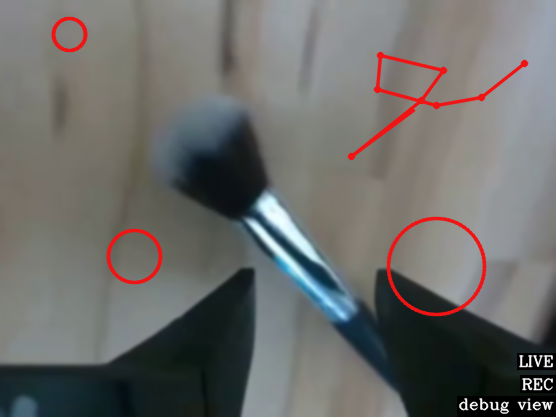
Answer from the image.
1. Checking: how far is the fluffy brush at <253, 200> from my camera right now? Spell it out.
four inches
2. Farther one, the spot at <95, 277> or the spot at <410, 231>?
the spot at <410, 231>
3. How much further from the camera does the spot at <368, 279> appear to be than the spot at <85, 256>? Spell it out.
one inch
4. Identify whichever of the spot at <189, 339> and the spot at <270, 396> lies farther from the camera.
the spot at <270, 396>
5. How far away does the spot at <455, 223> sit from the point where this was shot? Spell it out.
five inches
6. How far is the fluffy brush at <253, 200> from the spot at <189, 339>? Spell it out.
two inches
